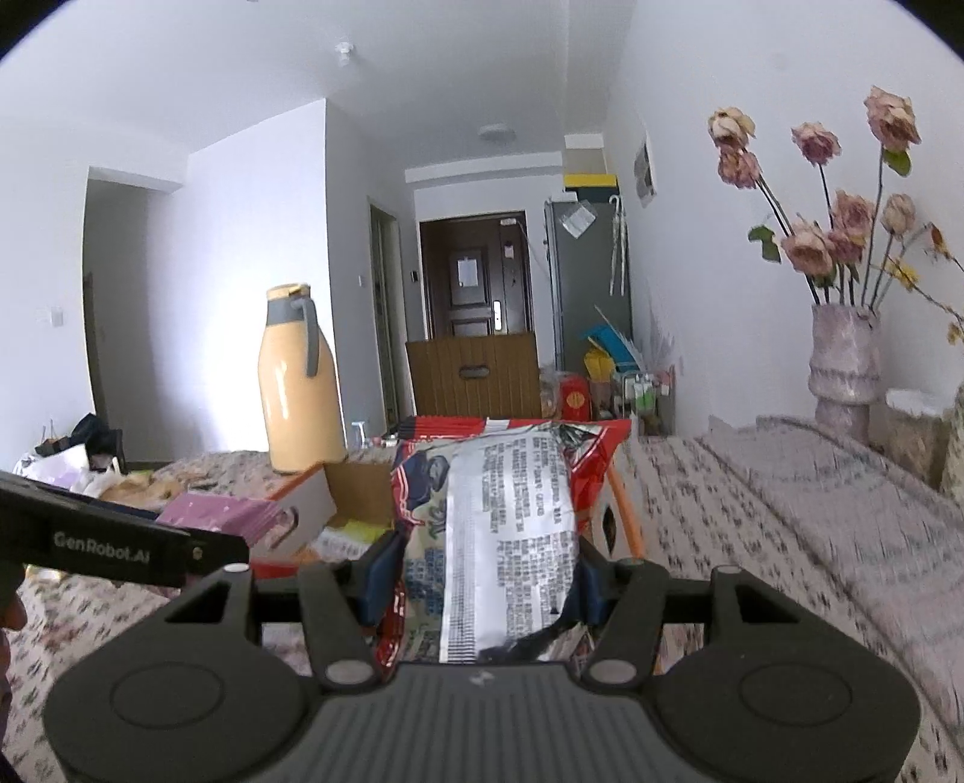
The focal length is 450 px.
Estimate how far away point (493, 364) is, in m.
1.336
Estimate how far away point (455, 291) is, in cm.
480.4
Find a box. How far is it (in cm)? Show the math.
Position in the image: (460, 376)
Endpoints: (412, 382), (538, 375)
Apparent span = √((538 - 412)² + (382 - 375)²) = 126 px
True span ≈ 37.7 cm
Depth = focal length · true span / apparent span = 450 · 37.7 / 126 = 134.6 cm
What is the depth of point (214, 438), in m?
3.140
